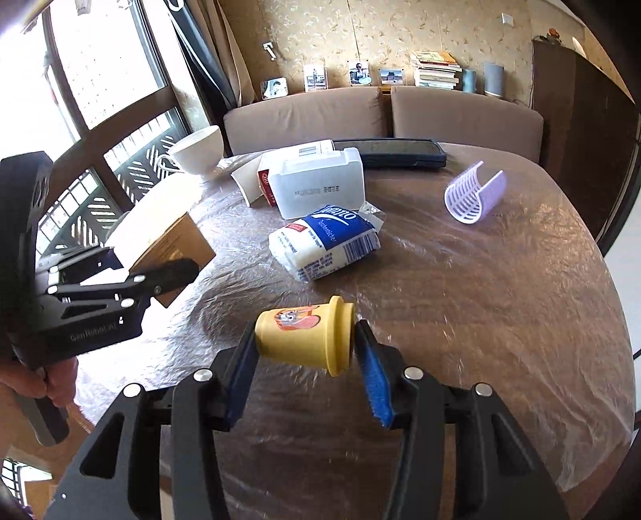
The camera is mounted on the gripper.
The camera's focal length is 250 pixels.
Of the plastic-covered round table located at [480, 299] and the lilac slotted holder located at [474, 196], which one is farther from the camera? the lilac slotted holder
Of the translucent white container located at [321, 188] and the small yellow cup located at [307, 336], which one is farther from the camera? the translucent white container
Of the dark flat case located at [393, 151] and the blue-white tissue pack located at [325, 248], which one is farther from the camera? the dark flat case
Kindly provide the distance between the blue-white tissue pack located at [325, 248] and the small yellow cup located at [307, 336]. 7.7 cm
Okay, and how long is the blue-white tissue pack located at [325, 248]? 6.9 cm
